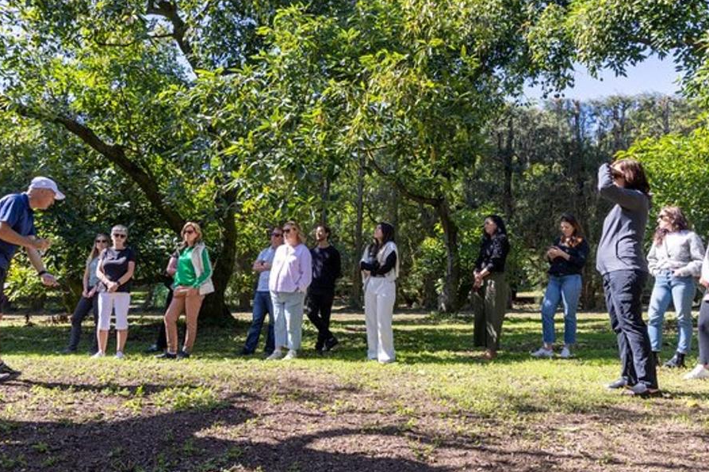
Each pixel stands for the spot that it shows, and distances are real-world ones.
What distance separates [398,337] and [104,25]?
24.2 feet

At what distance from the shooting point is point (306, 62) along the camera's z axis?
9.02 meters

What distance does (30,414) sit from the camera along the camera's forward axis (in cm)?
486

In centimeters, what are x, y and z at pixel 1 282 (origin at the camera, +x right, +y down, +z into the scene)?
(-330, 43, 609)

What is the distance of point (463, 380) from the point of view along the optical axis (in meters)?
6.61

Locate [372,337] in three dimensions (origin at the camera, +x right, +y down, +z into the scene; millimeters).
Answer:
(221, 1276, 8337)

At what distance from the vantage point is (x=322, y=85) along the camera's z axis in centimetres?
897

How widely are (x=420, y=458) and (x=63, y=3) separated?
10.1 m

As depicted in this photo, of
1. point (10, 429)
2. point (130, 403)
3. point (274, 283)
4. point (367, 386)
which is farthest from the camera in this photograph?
point (274, 283)

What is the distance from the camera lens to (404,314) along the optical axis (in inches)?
865

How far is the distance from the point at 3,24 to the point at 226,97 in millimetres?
4350

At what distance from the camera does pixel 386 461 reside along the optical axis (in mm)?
3873

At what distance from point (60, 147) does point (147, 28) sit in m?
2.81

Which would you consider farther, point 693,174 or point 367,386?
point 693,174

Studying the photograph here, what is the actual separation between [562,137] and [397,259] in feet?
83.3

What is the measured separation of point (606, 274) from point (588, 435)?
186cm

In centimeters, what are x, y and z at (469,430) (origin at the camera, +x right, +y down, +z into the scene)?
(79, 133, 459)

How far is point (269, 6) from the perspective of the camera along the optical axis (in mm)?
10781

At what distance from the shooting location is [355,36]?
9.39 m

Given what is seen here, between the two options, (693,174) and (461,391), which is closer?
(461,391)

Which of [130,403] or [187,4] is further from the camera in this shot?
[187,4]

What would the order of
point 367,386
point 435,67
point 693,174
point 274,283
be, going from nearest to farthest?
1. point 367,386
2. point 274,283
3. point 435,67
4. point 693,174

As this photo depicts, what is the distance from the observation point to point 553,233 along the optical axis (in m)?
29.9
